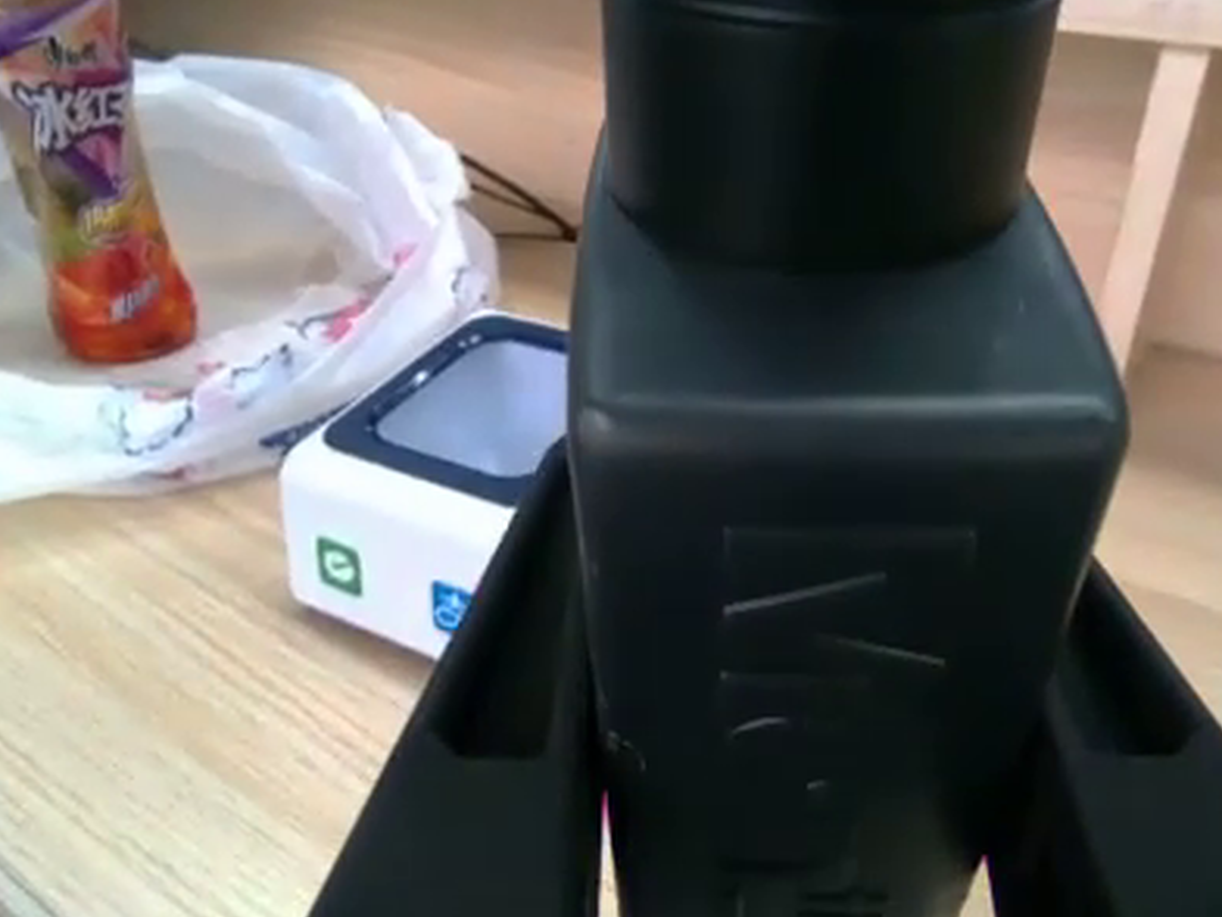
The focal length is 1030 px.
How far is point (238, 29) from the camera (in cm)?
85.6
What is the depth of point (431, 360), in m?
0.362
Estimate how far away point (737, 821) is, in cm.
8.6
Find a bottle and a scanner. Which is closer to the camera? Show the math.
Bottle: pixel (821, 525), depth: about 6.3 cm
Scanner: pixel (434, 494), depth: about 30.1 cm
Compare the depths: 6.3 < 30.1
Closer: bottle
